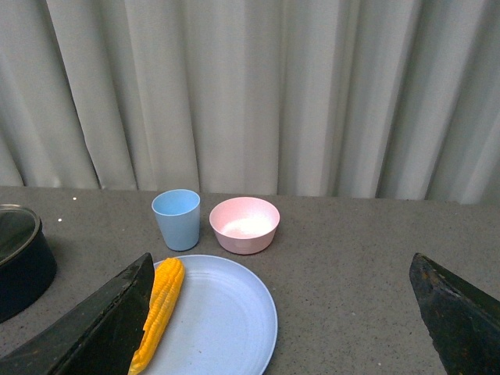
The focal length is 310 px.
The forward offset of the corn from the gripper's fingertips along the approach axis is 23.4 centimetres.
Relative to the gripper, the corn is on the left.
